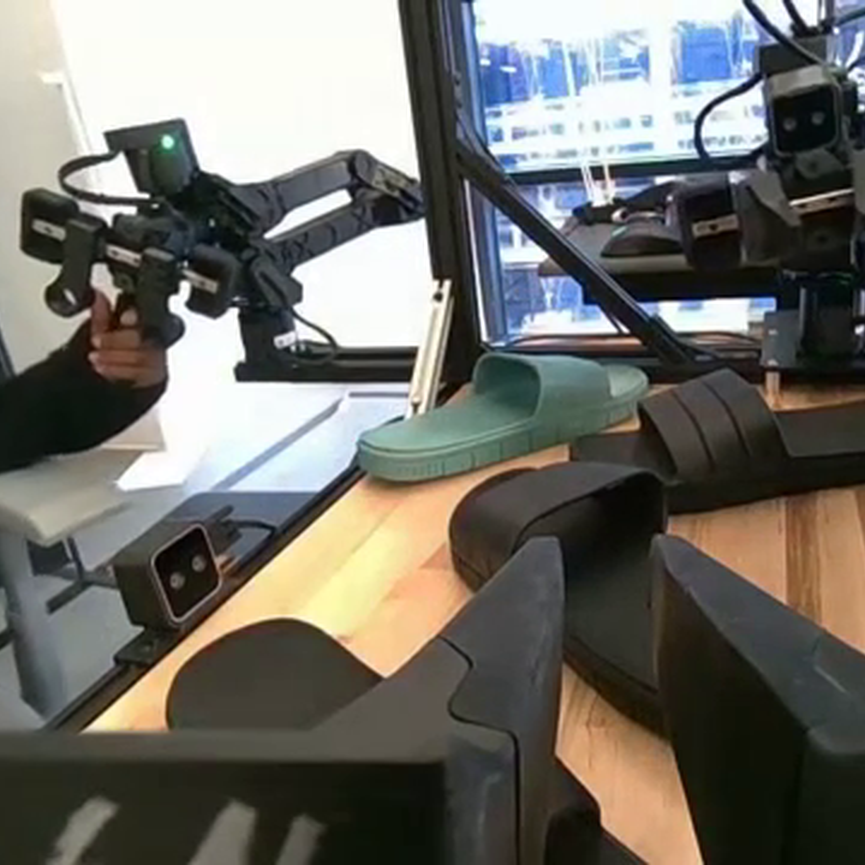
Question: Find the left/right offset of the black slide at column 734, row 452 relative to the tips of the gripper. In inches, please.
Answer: 4.5 in to the right.

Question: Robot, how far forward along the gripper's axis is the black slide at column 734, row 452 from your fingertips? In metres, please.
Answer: Around 0.369 m.

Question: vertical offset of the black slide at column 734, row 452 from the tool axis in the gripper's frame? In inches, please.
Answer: 5.1 in down.

